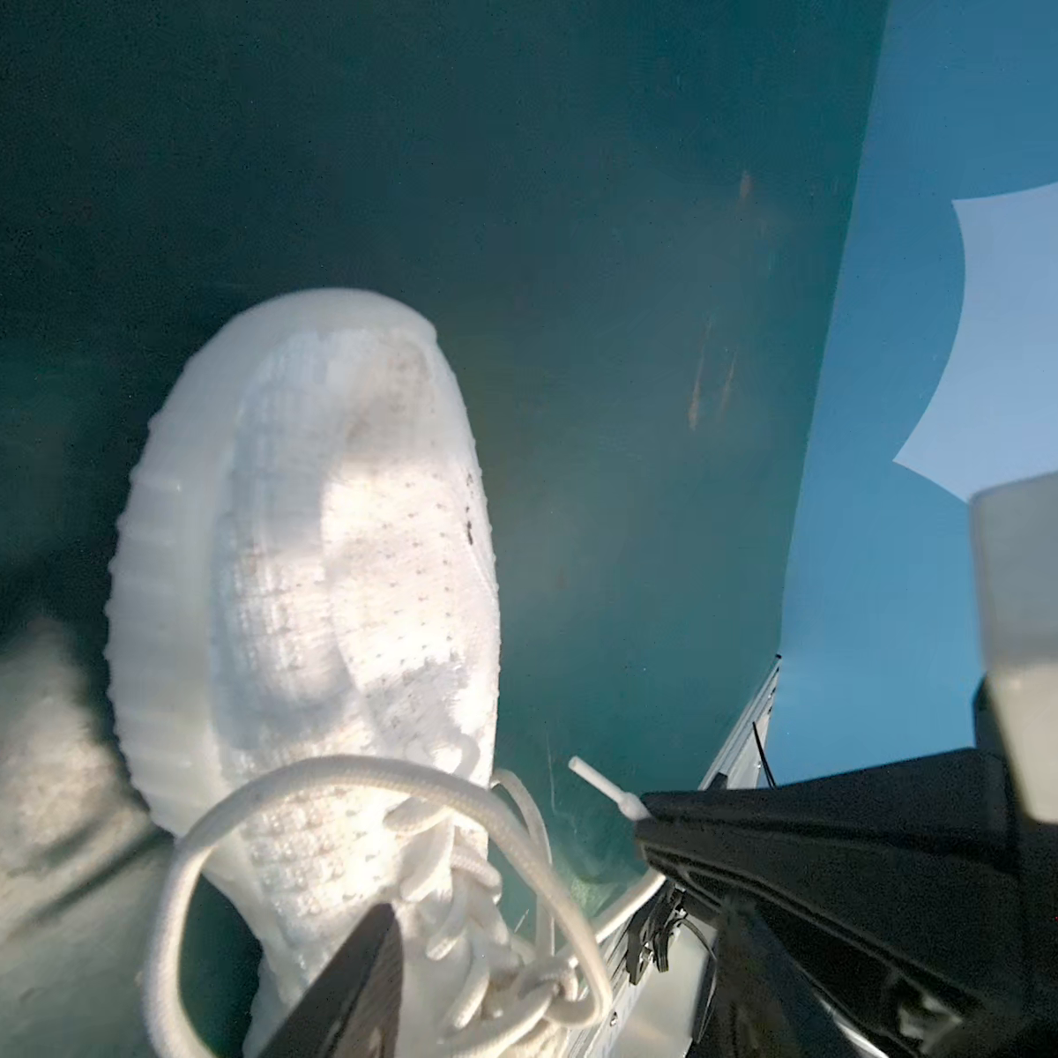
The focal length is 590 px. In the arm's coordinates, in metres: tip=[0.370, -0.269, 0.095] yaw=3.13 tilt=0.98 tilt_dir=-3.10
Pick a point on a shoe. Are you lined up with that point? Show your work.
Shoe: at (302, 611)
Going straight down, the gripper lands at: (371, 796)
Offset right in the image ≈ -0.002 m
Offset up in the image ≈ 0.037 m
Image right, in the arm's axes = (cos(yaw), sin(yaw)) = (cos(3.13), sin(3.13)) = (-1.000, 0.012)
Image up, in the arm's axes = (-sin(yaw), cos(yaw)) = (-0.012, -1.000)
Move = offset right × image right + offset up × image up = -0.002 × (-1.000, 0.012) + 0.037 × (-0.012, -1.000) = (0.002, -0.037) m
New position = tip + move = (0.370, -0.269) + (0.002, -0.037) = (0.372, -0.306) m
Distance to move = √(0.002² + (-0.037)²) = 0.037 m
Lined up (within 0.02 m)? 0.037 ≥ 0.02, so no
